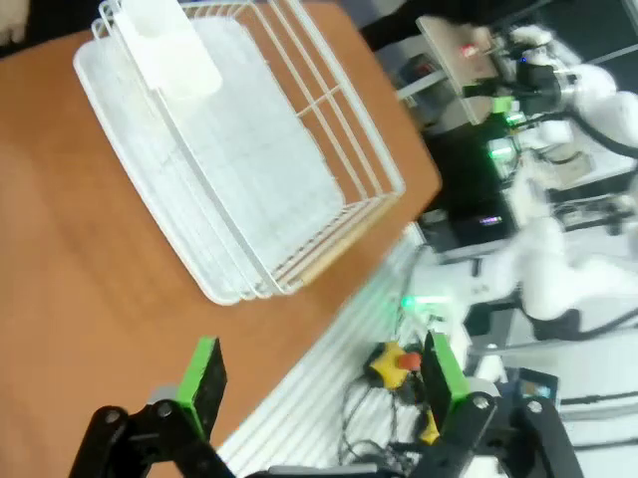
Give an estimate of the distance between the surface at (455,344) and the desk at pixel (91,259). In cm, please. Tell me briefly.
approx 97.9 cm
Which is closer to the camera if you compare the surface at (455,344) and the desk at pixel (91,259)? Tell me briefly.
Looks like the desk at pixel (91,259).
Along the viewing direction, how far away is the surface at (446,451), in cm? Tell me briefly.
Close to 8.1 cm.
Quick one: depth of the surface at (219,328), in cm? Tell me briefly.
44.6 cm from the camera.
